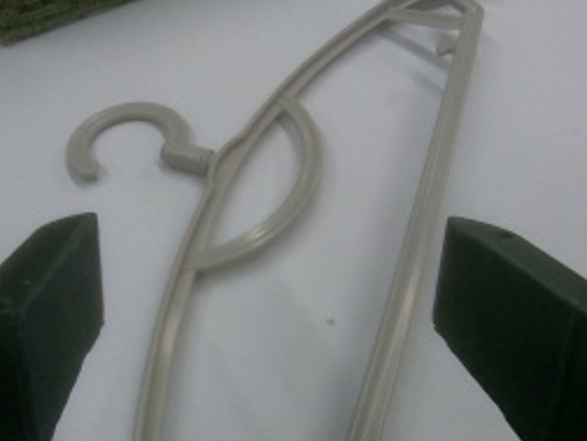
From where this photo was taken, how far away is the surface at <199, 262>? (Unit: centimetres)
21.6
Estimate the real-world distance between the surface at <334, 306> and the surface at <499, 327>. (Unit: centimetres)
13.1
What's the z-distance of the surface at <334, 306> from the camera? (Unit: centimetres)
21.7
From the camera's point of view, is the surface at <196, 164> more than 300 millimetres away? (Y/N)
N
